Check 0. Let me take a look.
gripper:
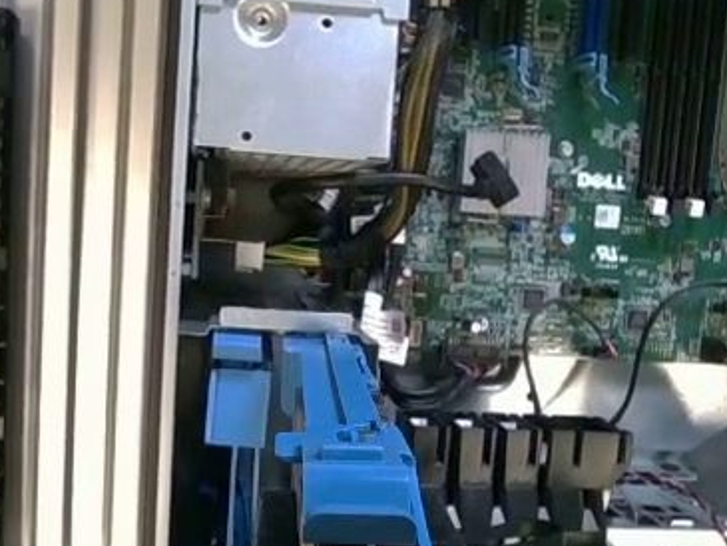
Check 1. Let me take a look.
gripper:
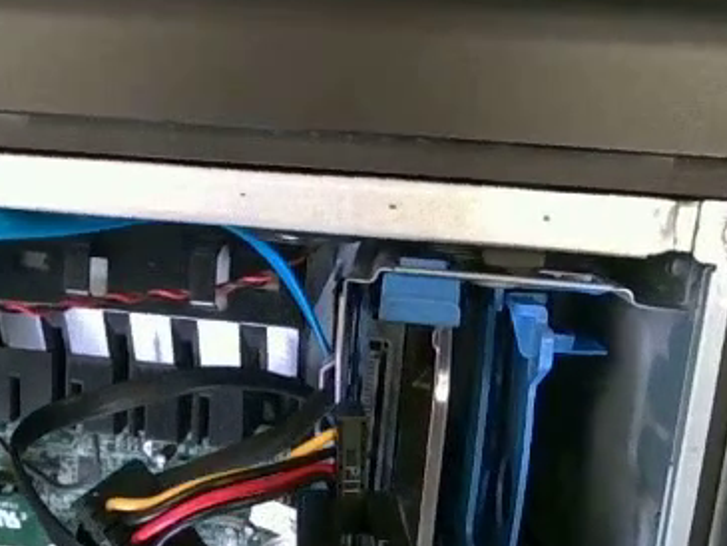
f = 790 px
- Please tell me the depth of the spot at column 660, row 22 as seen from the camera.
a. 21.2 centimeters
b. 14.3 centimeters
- b
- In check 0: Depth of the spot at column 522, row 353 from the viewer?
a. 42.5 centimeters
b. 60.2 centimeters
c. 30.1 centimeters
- a
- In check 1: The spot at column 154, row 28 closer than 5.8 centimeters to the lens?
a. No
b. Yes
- a
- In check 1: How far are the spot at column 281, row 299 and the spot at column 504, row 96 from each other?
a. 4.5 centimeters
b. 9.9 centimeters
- b
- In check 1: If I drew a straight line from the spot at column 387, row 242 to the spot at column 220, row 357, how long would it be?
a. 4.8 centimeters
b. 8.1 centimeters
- b
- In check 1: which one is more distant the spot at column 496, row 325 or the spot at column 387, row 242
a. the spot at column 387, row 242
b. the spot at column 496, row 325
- b
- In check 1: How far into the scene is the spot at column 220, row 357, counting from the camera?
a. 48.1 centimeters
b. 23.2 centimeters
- b
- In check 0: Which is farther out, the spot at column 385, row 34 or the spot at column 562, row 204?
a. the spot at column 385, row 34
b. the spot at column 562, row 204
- b
